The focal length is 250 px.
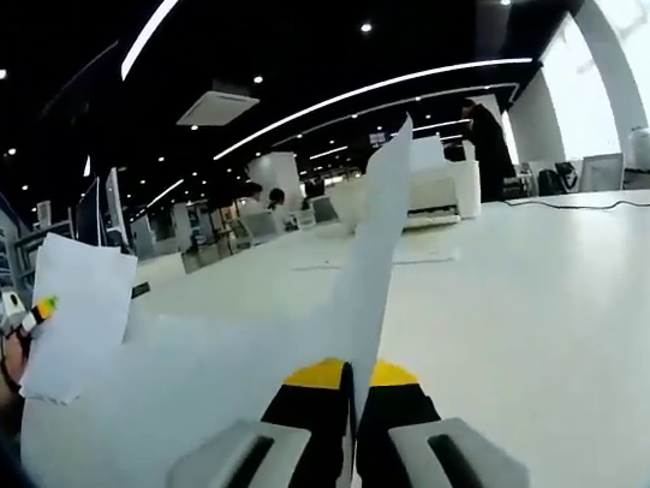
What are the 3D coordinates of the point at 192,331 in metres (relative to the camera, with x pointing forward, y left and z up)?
(0.289, 0.177, -0.114)

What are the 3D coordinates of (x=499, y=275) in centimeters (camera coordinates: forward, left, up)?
(23.6, -19.6, -3.7)

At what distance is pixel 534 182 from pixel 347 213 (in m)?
2.197

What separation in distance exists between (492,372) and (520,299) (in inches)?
4.00

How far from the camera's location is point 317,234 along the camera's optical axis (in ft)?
3.071

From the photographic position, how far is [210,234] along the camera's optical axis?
205.01 inches

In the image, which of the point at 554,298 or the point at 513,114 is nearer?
the point at 554,298

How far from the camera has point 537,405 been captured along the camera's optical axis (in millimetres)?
75

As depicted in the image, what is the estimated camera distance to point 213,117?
3082 mm

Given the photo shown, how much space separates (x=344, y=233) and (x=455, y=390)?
2.323 ft

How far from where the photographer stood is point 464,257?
0.325m

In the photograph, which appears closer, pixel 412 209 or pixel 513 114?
pixel 412 209

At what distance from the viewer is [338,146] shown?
5699 mm

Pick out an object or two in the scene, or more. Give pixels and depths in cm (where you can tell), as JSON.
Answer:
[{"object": "white paper sheet", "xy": [373, 260]}, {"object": "table", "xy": [565, 302]}, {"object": "white printer", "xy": [425, 195], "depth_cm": 62.6}]

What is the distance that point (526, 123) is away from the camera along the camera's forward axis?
3.689 m

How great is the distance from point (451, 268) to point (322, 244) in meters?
0.438

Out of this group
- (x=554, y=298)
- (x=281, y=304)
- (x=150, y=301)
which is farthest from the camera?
(x=150, y=301)

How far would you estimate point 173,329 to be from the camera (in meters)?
0.302
